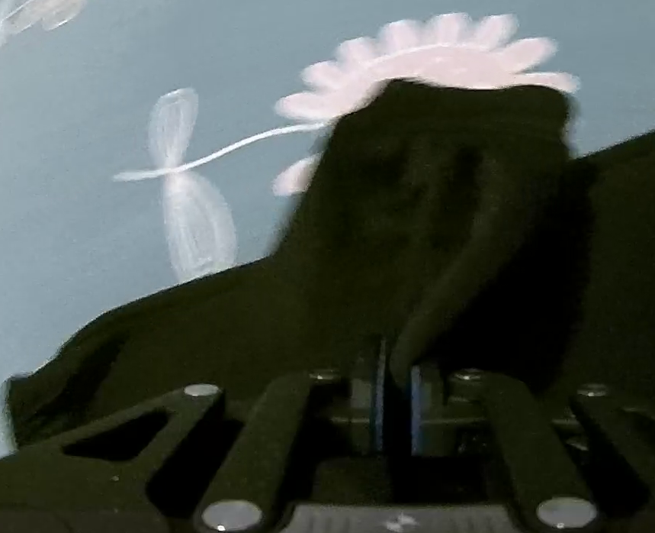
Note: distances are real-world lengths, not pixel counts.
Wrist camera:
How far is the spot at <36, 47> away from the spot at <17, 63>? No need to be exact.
about 3 centimetres
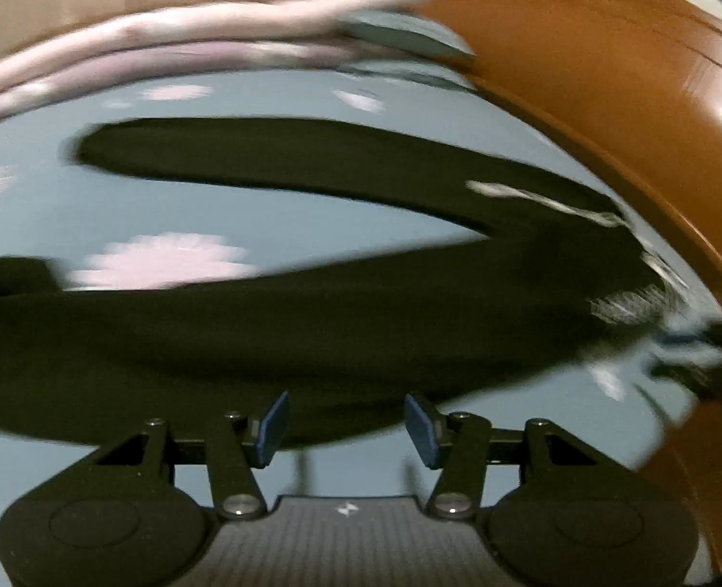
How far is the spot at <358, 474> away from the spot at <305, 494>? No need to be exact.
about 3 centimetres
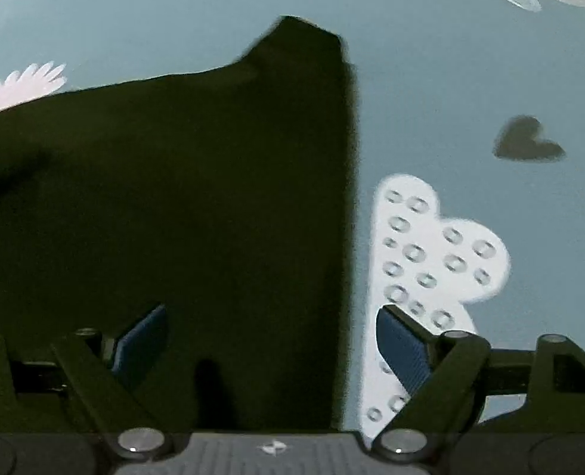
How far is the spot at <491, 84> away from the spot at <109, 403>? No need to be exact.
about 27 centimetres
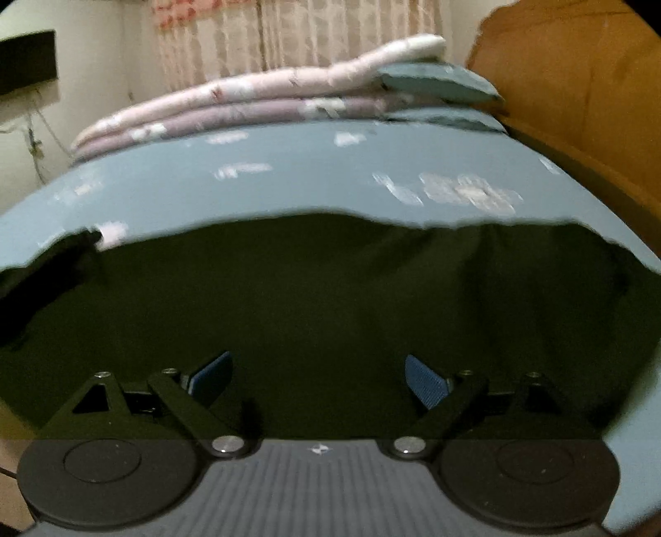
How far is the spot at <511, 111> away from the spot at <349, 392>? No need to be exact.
about 108 centimetres
